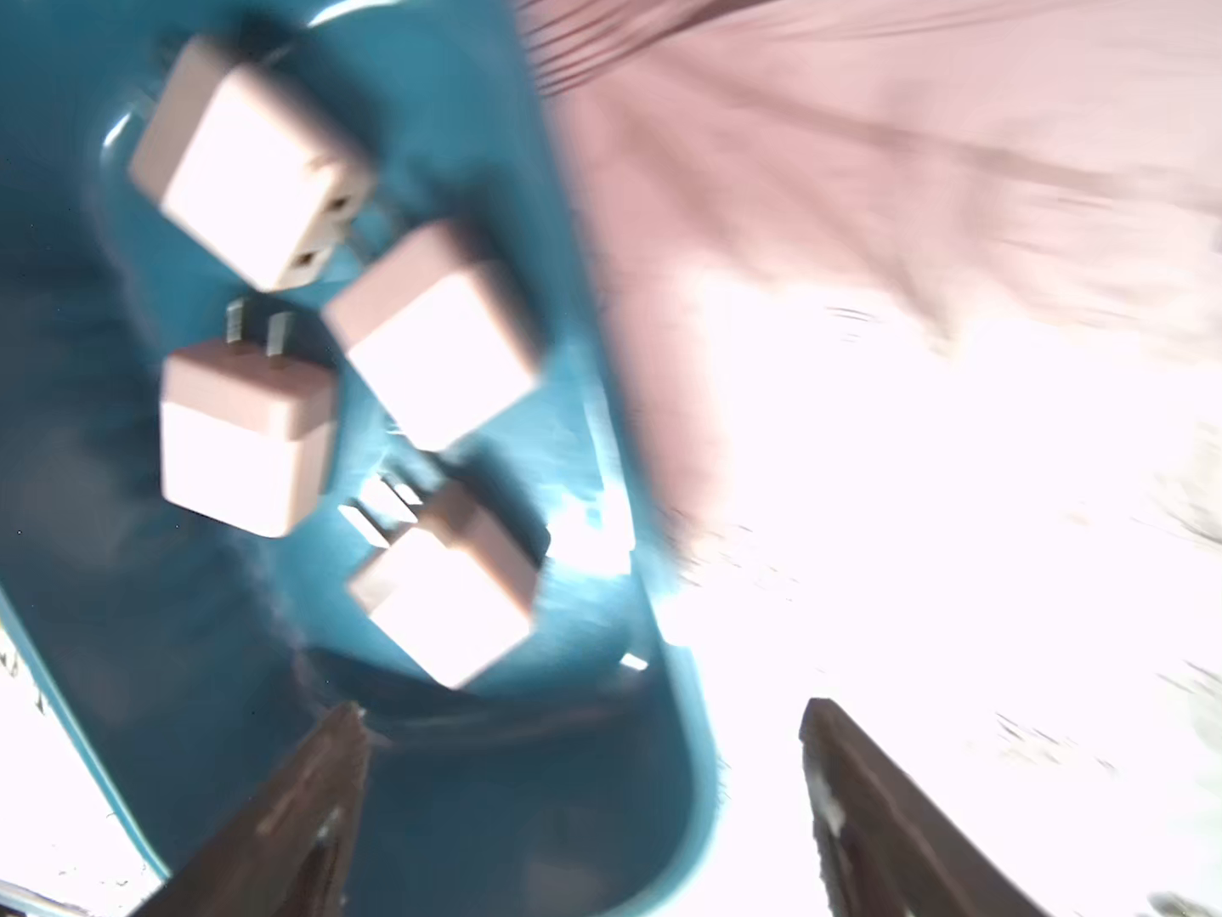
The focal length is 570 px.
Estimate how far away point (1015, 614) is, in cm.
17.7
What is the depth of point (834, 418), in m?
0.169
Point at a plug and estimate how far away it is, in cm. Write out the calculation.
Location: (247, 168)
Edges: (196, 239), (300, 93)
Apparent size = √((300 - 196)² + (239 - 93)²) = 179 px
Physical size ≈ 4.5 cm
Distance from the camera = focal length × physical size / apparent size = 570 × 4.5 / 179 = 14.3 cm
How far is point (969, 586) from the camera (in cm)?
17.7
